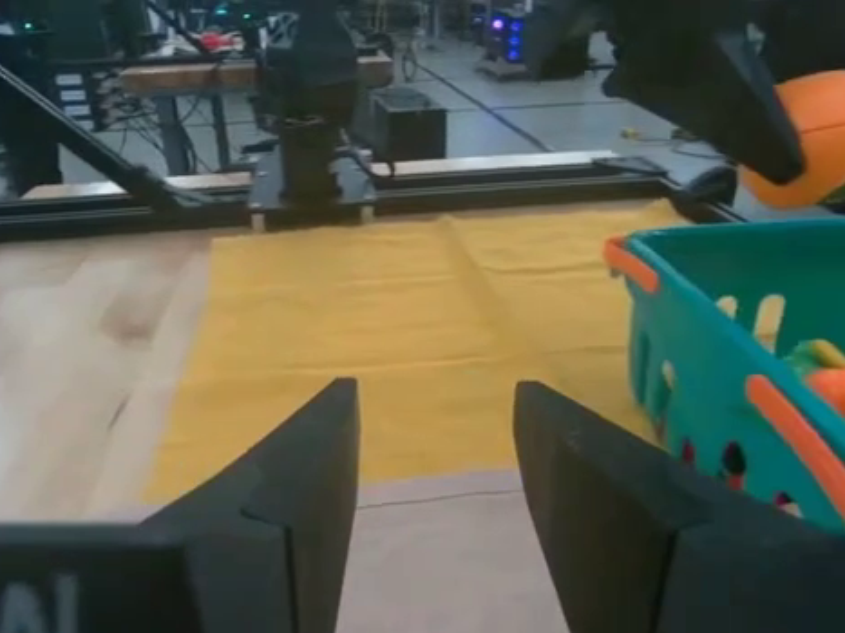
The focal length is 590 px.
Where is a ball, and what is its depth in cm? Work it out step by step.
Pixel: (842, 107)
Endpoints: (813, 75), (830, 204)
Apparent size = √((830 - 813)² + (204 - 75)²) = 130 px
True size ≈ 5.3 cm
Depth = focal length × true size / apparent size = 590 × 5.3 / 130 = 24.1 cm
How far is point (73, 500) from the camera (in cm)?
27.9
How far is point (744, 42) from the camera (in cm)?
22.6
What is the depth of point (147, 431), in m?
0.320
